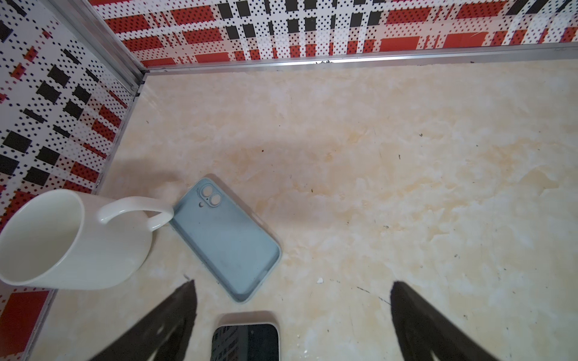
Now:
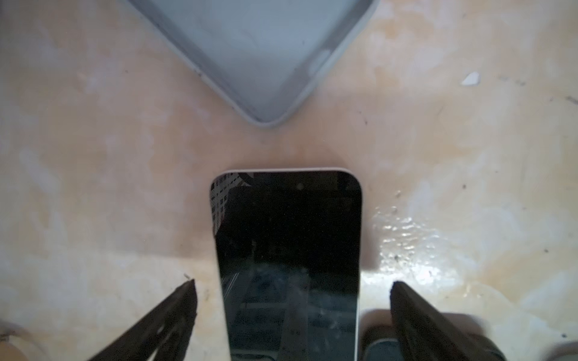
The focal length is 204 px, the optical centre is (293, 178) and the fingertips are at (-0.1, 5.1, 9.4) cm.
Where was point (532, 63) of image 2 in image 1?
[340, 274]
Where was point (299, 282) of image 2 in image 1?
out of view
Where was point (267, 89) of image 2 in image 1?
[243, 287]
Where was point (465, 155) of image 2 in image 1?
[324, 314]
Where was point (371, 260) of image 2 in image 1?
out of view
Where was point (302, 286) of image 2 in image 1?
out of view
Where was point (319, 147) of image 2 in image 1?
[263, 312]
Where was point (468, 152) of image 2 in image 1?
[325, 313]
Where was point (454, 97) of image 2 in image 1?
[315, 288]
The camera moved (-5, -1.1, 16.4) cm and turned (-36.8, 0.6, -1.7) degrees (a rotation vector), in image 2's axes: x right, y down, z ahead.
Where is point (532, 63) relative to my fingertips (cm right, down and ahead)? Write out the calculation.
Same point in image 1: (340, 274)
Lens distortion: small
Without the rotation = (340, 274) rotated by (36.8, -0.6, 1.7) degrees = (333, 137)
Parallax in x = 333 - 532 = -199 px
Pixels from centre = 333 - 293 = 40 px
Depth = (focal length * move right - pixels from centre * move ahead) / parallax = (204 * (-5) - 40 * 16.4) / (-199) = (-1020 - 656) / (-199) = -1676 / (-199) = 8.4 cm
Right of the camera ~ 10.0 cm
Down from the camera ~ -4.5 cm
From the fingertips = (right, down, depth) - fingertips = (10.0, -4.5, 8.4) - (-0.1, 5.1, 9.4) = (10.1, -9.6, -1.0) cm
Between the fingers? no
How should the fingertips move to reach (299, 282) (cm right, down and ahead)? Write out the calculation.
Same point in image 1: out of view, so can't triangulate
Depth ~ 11.1 cm
Right of the camera ~ 0.3 cm
Down from the camera ~ 5.3 cm
From the fingertips = (right, down, depth) - fingertips = (0.3, 5.3, 11.1) - (-0.1, 5.1, 9.4) = (0.4, 0.2, 1.7) cm
Between the fingers? maybe
